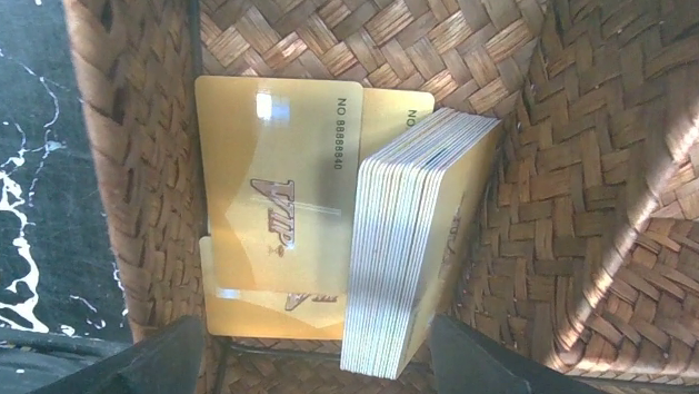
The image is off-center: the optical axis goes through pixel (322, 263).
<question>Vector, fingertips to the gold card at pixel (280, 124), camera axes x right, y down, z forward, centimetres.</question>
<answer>(-0.6, -6.4, 1.0)</answer>
